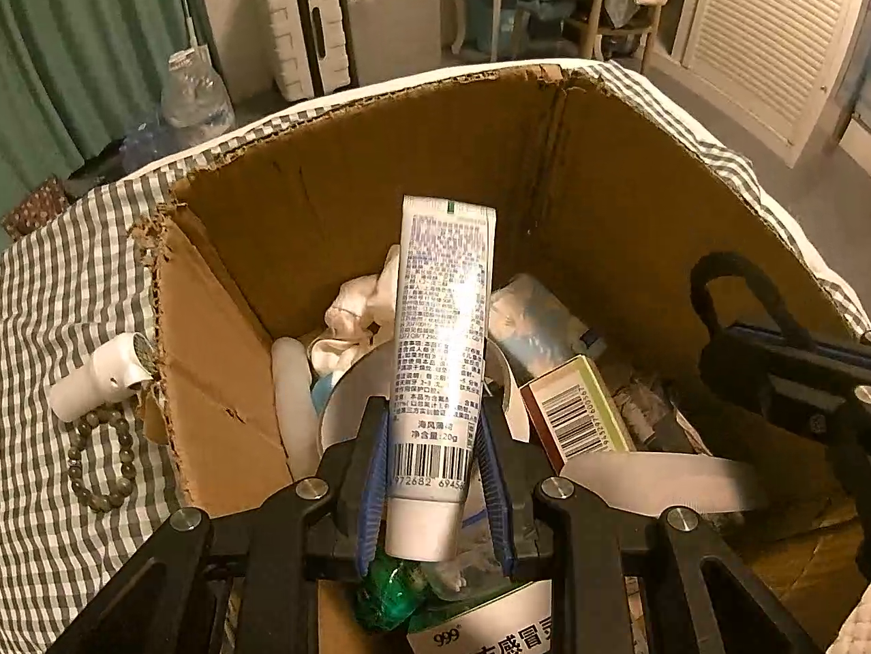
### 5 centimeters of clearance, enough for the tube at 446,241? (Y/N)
Y

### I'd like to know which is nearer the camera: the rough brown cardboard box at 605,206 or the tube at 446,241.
The tube

